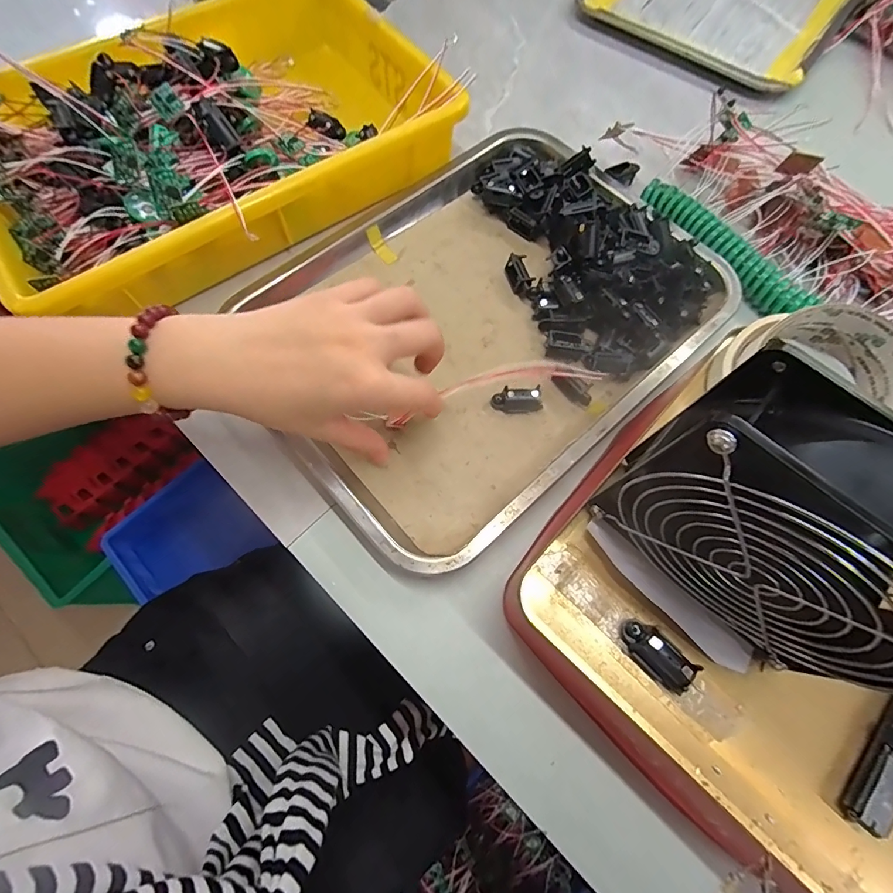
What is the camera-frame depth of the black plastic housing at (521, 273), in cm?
36.5
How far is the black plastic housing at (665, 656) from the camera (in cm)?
21.2
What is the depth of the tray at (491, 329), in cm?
34.5
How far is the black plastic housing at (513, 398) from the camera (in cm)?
32.7
